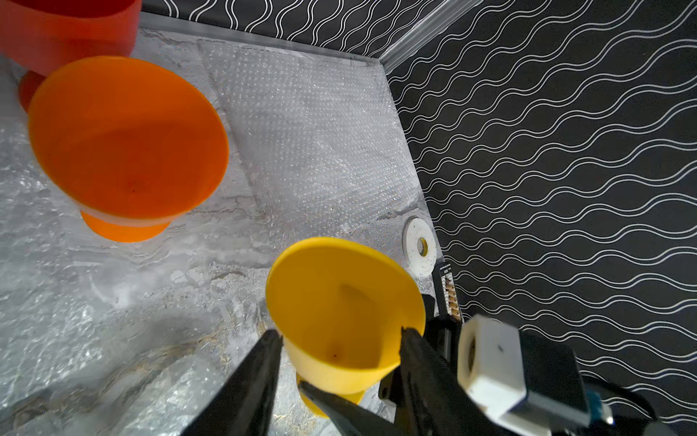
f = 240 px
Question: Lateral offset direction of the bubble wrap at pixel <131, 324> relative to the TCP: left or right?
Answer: Left.

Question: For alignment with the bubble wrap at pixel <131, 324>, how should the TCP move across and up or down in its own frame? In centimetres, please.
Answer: Left: 20.2 centimetres; down: 10.9 centimetres.

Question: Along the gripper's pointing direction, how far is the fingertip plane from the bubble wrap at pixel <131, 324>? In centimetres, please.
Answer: ~9.8 centimetres.

